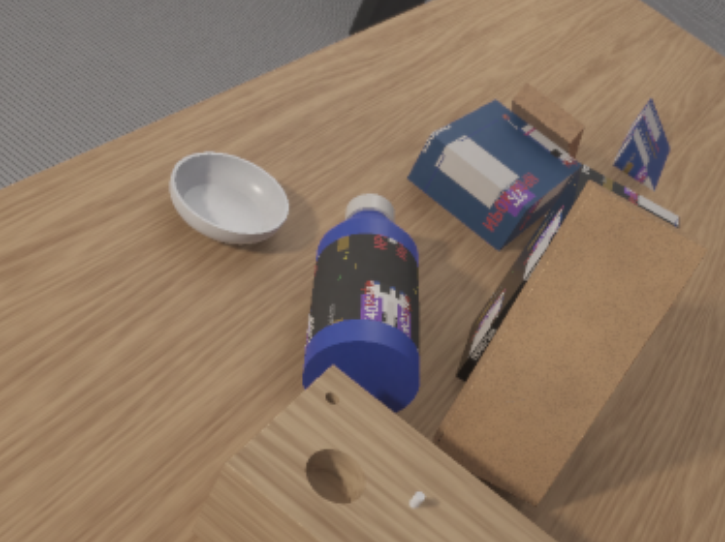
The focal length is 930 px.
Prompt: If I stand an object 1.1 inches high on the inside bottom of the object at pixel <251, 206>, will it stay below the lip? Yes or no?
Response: No

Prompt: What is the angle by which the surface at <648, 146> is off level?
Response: 38 degrees

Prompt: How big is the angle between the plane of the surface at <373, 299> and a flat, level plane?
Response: 12 degrees

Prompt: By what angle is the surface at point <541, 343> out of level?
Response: 69 degrees

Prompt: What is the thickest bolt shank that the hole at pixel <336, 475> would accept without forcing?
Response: 1.1 inches

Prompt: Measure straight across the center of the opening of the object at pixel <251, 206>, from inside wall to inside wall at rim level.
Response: 2.6 inches

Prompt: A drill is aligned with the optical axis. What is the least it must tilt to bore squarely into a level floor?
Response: 52 degrees

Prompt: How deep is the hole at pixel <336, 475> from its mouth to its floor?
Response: 0.7 inches

